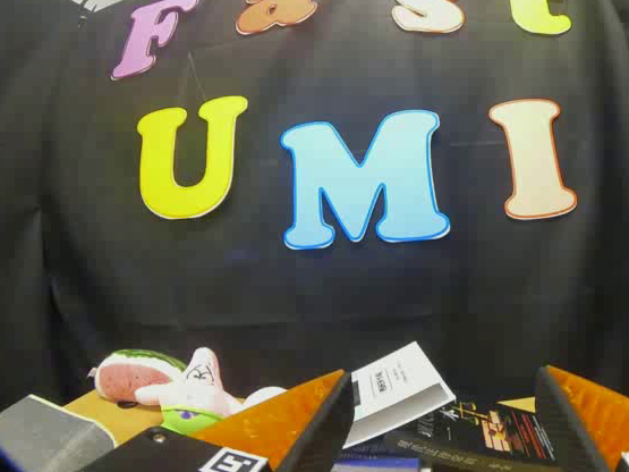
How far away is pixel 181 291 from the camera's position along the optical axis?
849mm

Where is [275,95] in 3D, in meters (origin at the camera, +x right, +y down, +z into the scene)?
(-0.112, -0.363, 0.816)

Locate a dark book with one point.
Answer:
(475, 435)

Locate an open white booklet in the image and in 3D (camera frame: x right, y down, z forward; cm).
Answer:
[396, 389], at (7.8, 19.6, 37.5)

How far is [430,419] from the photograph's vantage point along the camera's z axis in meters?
0.374

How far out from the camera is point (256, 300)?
810mm

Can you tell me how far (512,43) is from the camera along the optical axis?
70.8 centimetres

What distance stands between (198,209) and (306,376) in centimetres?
48.4

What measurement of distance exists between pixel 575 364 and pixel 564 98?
746 mm

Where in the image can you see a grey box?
[44, 441]

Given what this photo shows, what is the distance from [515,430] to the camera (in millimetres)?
368

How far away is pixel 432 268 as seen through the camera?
2.414 ft

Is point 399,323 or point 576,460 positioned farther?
point 399,323

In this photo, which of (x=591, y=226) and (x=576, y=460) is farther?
(x=591, y=226)

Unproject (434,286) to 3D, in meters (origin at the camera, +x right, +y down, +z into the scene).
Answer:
(0.244, 0.122, 0.734)

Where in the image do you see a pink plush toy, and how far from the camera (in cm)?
(170,392), 58.5 cm

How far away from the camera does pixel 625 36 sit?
1.961 feet

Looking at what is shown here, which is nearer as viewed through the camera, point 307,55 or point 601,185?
point 601,185

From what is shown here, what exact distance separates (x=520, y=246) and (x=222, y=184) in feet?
2.231

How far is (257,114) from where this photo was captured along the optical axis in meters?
0.823

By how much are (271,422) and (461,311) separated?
2.302 feet
